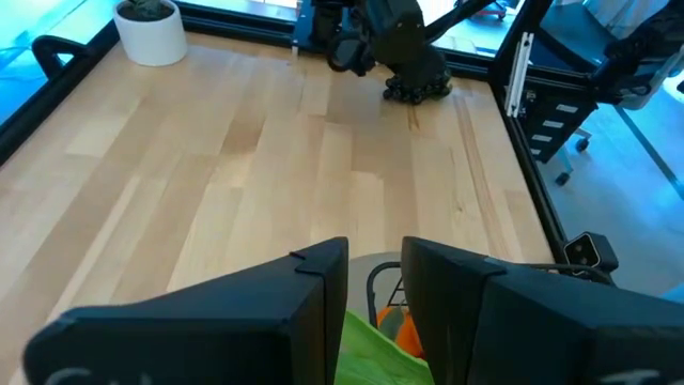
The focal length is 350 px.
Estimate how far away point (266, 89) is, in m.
0.588
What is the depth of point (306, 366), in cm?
4.5
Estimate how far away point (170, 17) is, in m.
0.543
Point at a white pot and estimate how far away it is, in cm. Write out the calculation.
Position in the image: (153, 39)
Edges: (121, 39), (182, 23)
Size in pixels = √((182 − 121)² + (39 − 23)²) = 63 px
Physical size ≈ 9.7 cm
Depth = focal length × physical size ÷ size in pixels = 350 × 9.7 ÷ 63 = 53.9 cm
